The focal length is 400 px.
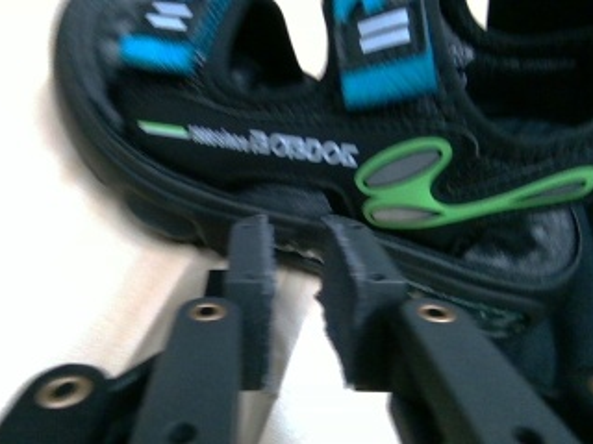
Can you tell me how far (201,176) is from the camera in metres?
0.122

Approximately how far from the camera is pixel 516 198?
0.350 feet

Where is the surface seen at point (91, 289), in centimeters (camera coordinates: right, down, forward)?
(-6.3, 2.1, 11.9)

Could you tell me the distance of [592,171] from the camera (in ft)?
0.328

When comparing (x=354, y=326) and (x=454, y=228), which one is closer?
(x=354, y=326)

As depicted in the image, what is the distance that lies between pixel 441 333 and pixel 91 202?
11.9 cm

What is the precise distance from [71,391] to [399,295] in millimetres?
57

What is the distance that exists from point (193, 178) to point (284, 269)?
0.137 ft

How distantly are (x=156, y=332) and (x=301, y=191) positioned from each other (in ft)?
0.205

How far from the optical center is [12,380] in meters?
0.101

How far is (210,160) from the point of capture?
0.385 ft

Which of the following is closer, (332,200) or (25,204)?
(332,200)

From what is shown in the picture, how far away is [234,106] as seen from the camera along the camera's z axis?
4.37 inches

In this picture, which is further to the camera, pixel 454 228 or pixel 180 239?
pixel 180 239

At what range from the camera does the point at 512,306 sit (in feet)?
0.385

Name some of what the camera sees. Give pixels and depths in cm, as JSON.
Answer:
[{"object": "upright sandal", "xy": [332, 147], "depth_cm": 10.7}]

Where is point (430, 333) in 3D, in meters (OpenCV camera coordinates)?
(0.021, 0.018, 0.066)

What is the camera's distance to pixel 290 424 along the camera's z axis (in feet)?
0.384
